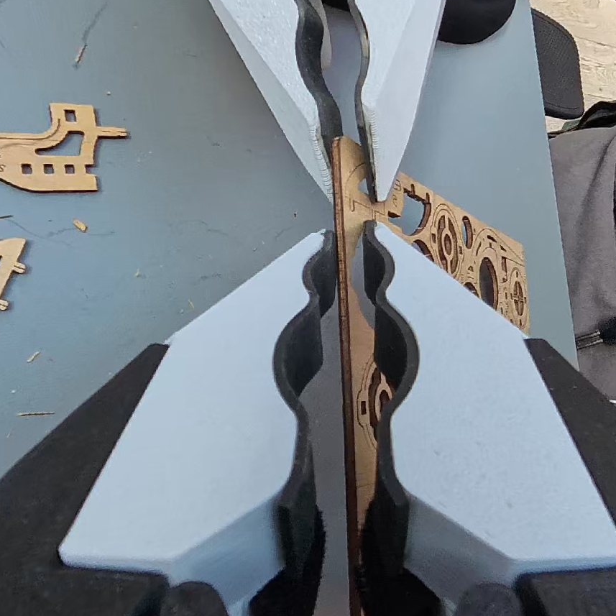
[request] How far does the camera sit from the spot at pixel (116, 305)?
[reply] 7.8 in.
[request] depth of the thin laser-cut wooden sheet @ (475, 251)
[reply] 8.1 in.
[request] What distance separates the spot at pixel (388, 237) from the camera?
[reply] 4.8 in.
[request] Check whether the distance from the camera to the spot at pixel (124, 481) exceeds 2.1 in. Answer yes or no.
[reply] Yes.
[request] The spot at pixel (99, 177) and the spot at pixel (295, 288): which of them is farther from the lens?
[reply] The spot at pixel (99, 177).
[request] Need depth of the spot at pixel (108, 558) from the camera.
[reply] 2.7 in.
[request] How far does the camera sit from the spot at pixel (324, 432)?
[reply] 9.0 in.
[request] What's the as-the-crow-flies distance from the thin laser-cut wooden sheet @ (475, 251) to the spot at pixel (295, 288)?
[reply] 4.6 in.
